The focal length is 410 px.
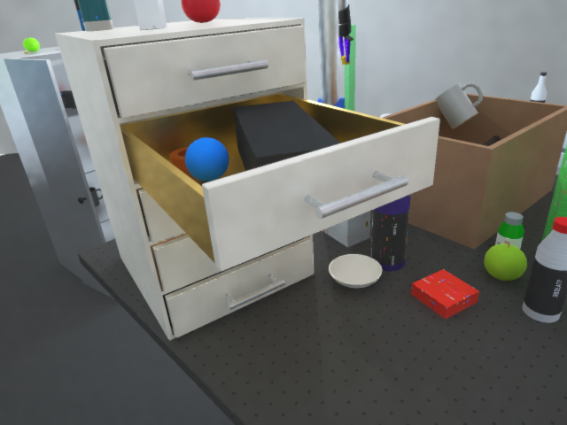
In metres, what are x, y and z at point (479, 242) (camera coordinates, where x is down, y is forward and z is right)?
(0.063, 0.878, 0.416)

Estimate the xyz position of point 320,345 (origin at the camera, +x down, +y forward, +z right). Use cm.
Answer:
(21.2, 66.1, 5.9)

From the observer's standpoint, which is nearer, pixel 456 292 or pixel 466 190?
pixel 456 292

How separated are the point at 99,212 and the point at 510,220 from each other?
2077 mm

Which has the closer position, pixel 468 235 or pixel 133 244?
pixel 133 244

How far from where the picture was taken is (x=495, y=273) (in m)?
0.756

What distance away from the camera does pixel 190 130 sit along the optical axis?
0.642m

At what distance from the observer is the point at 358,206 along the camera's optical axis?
0.438 meters

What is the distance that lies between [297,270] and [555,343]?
16.88 inches

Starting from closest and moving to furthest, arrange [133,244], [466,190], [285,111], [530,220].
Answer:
1. [285,111]
2. [133,244]
3. [466,190]
4. [530,220]

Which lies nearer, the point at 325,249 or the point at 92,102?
the point at 92,102

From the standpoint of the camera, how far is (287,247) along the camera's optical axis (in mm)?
758

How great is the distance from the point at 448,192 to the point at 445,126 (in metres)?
0.403

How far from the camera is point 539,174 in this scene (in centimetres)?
99.3

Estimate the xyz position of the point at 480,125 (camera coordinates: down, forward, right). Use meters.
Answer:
(-0.245, 1.165, 0.554)

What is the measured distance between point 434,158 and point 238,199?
0.839ft

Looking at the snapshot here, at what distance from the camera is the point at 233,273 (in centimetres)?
70.2

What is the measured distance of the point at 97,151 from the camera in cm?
71.9

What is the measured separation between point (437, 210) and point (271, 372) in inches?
20.47

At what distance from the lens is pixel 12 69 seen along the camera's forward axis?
5.443 ft

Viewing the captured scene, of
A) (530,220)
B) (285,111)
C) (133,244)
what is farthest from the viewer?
(530,220)

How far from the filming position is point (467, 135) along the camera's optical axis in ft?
3.953

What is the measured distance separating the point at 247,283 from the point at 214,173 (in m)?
0.267
